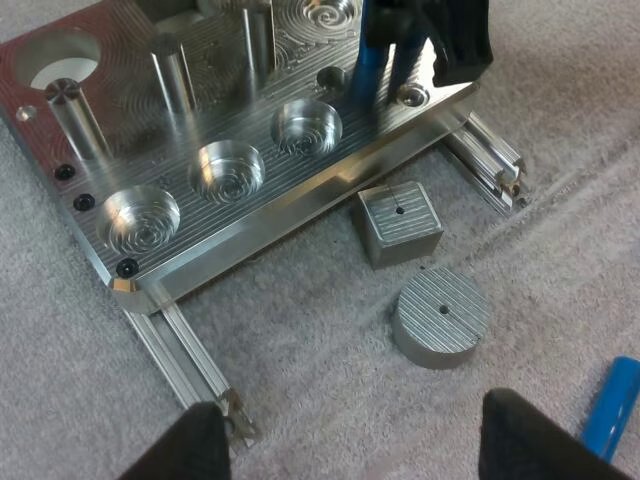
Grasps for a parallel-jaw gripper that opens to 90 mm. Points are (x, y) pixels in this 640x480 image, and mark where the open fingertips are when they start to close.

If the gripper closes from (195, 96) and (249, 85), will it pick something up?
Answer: No

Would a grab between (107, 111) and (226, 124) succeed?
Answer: No

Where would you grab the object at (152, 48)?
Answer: [[139, 94], [210, 79]]

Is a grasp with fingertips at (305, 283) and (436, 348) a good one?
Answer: No

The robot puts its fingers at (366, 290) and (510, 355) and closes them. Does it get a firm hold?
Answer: Yes

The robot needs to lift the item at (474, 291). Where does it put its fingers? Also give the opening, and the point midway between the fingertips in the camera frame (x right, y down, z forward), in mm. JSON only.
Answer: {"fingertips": [[380, 293], [495, 355]], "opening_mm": 72, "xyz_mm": [58, 41, 344]}

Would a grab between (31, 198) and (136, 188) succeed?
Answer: No

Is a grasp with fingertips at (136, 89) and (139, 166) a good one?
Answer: No

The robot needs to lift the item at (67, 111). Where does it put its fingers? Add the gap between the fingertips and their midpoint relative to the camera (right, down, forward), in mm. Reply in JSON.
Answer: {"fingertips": [[44, 146], [119, 116]], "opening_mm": 40, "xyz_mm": [-129, -62, 316]}

